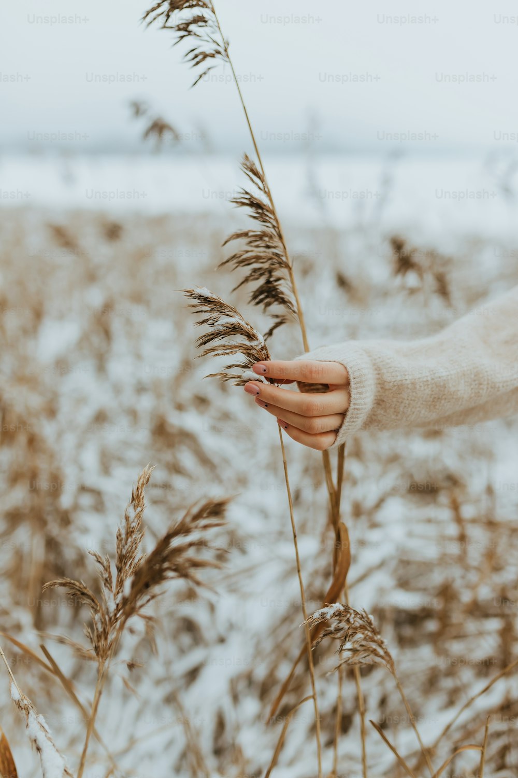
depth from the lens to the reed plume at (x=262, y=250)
56.6 centimeters
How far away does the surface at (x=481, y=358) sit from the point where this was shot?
58.4 centimeters
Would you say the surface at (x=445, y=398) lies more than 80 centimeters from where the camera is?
no
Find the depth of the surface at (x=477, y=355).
58.3 centimeters
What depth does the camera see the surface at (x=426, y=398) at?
54.6 centimeters
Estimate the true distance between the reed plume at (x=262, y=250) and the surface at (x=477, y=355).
22.6 centimeters
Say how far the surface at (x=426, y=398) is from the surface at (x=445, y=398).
2.3 centimeters
